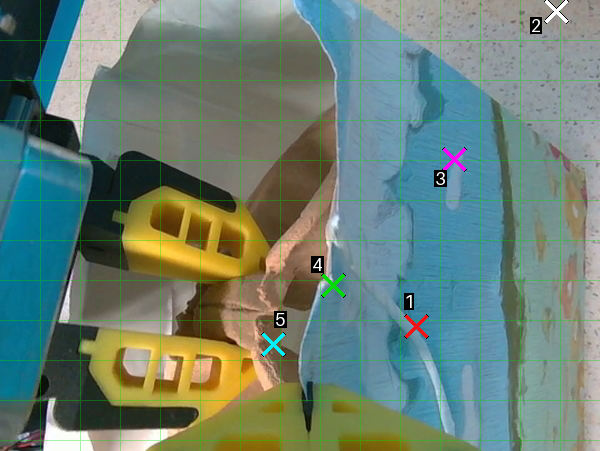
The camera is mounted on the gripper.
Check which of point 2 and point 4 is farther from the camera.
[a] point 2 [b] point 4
a
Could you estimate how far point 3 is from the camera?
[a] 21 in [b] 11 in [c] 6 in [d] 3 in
c
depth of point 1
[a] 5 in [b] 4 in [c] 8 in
a
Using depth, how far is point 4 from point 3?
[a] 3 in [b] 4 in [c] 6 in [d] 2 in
a
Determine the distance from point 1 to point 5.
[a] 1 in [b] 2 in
b
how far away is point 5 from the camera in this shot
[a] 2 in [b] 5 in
b
